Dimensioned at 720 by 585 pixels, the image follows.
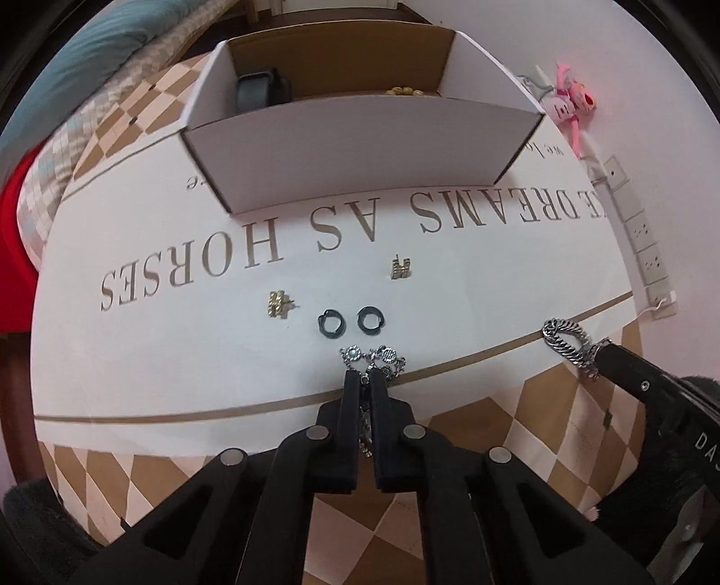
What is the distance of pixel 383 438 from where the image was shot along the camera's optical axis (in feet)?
0.25

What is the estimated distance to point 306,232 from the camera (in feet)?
0.48

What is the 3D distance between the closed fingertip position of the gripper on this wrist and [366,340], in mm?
18

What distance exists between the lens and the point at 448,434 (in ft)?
0.41

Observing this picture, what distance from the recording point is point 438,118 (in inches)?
4.05

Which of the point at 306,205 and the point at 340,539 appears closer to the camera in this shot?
the point at 340,539

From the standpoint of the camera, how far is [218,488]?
5.0 cm

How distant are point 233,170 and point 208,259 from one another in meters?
0.06

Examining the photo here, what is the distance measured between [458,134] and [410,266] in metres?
0.08

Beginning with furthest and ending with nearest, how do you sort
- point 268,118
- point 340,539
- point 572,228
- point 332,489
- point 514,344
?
point 572,228 > point 514,344 > point 340,539 > point 268,118 > point 332,489

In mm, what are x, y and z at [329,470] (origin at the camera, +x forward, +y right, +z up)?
(66, -9, -45)

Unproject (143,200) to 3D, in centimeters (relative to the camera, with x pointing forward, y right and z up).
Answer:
(14.9, -16.6, 8.0)

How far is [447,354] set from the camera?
0.14m

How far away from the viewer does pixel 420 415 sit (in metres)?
0.13

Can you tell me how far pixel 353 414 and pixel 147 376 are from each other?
0.13m

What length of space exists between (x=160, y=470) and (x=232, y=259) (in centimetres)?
13.5

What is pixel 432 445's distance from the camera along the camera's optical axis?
0.07m

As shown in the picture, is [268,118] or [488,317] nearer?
[268,118]

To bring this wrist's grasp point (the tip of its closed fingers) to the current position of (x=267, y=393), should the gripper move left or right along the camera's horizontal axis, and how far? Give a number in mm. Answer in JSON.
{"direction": "left", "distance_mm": 46}

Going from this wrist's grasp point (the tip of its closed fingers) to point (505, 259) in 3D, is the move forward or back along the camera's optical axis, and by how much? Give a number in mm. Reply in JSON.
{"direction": "forward", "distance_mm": 21}

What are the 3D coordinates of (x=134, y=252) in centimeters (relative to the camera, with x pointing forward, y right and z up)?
(13.9, -15.5, 3.6)

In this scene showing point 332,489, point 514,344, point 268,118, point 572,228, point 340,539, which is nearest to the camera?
point 332,489

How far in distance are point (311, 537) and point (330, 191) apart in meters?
0.20

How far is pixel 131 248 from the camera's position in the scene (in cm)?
13.9

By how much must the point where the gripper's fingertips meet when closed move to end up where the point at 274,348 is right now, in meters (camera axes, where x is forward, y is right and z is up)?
(0.001, -0.043, 0.014)

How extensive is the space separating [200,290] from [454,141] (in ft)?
0.52

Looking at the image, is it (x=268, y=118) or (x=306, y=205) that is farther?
(x=306, y=205)
